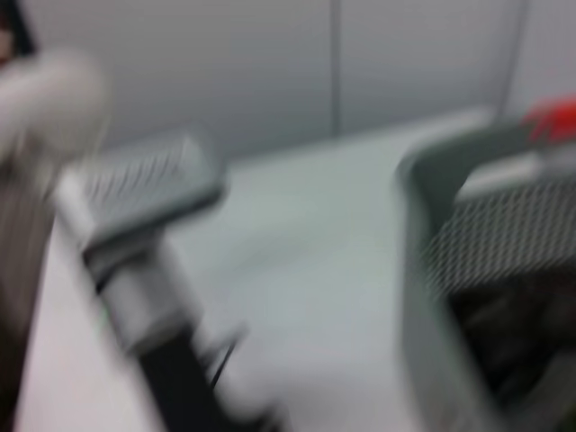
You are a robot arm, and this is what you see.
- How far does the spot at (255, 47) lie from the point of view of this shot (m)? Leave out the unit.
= 0.742
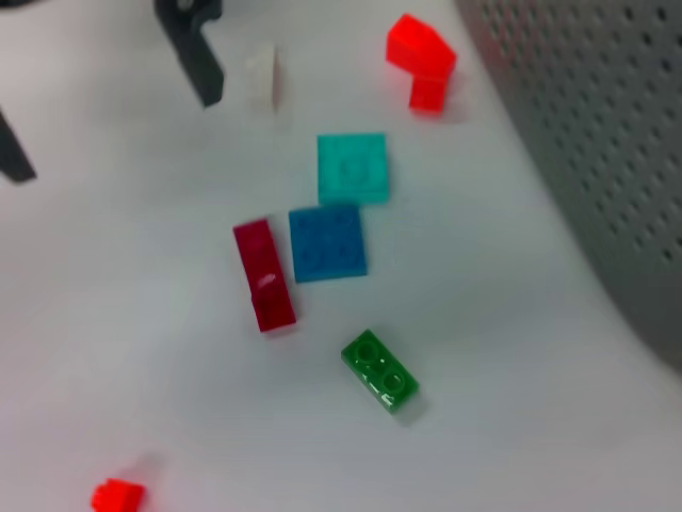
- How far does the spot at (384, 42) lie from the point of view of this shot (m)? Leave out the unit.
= 0.334
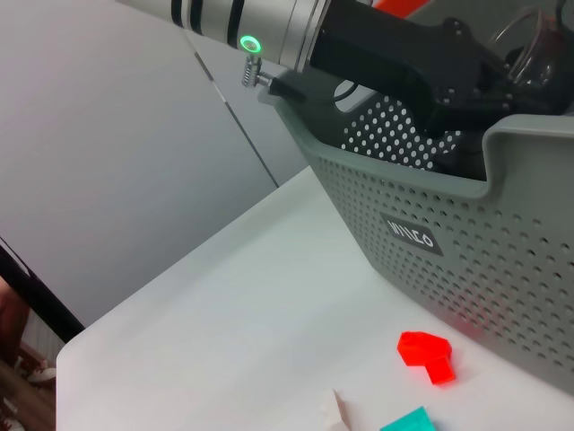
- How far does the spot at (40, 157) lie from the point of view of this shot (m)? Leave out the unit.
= 0.786
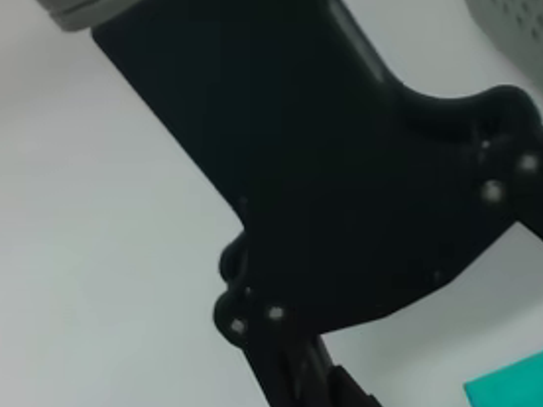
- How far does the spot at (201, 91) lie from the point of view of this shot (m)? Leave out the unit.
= 0.234
